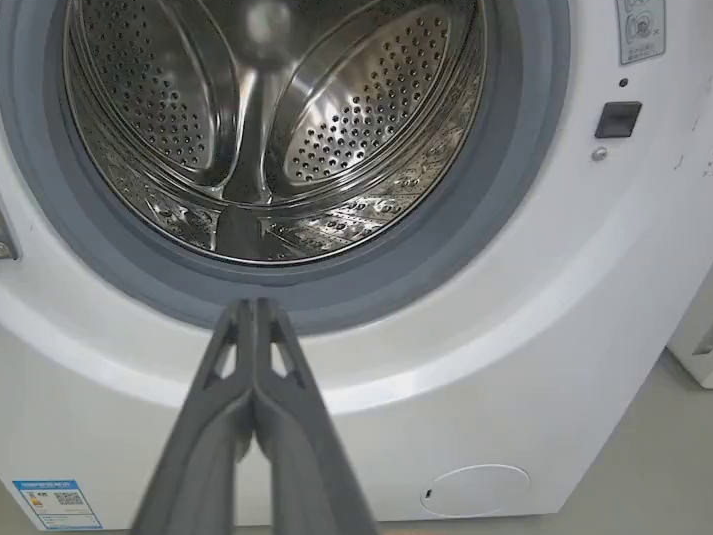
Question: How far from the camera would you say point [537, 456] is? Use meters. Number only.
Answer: 0.514

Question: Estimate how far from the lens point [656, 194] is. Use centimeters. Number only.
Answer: 34.9

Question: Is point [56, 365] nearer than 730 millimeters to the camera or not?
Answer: Yep.

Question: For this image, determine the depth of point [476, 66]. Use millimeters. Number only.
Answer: 345

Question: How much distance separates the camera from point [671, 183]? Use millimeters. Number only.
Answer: 342

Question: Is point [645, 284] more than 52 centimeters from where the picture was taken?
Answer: Nope.

